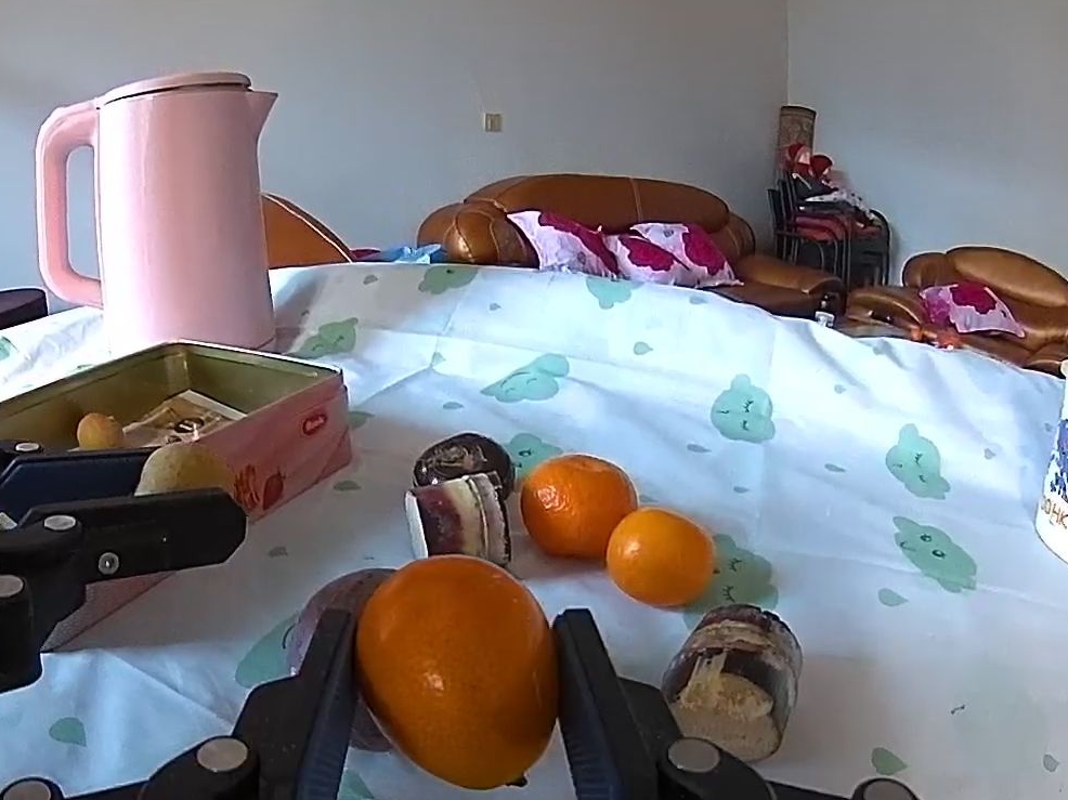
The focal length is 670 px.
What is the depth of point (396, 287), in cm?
53.8
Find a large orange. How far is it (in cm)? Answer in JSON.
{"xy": [656, 553], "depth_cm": 22.6}
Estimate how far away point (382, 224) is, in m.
2.758
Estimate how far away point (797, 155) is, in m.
3.564
